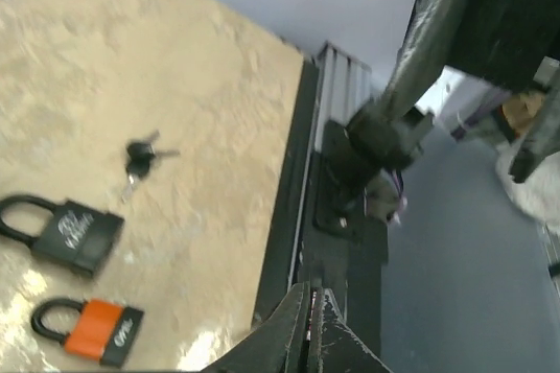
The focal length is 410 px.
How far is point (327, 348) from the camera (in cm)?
8.7
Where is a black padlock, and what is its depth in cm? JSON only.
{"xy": [78, 237], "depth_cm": 32.0}
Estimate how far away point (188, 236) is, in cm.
40.3
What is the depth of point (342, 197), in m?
0.534
